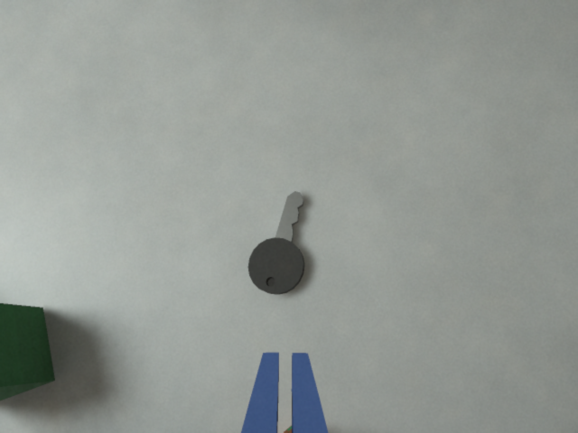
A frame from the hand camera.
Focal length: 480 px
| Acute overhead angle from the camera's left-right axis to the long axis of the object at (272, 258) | 90 deg |
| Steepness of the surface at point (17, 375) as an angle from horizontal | 90 deg |
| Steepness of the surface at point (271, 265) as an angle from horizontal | 0 deg |
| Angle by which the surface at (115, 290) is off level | 0 deg |
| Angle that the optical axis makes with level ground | 71 deg |
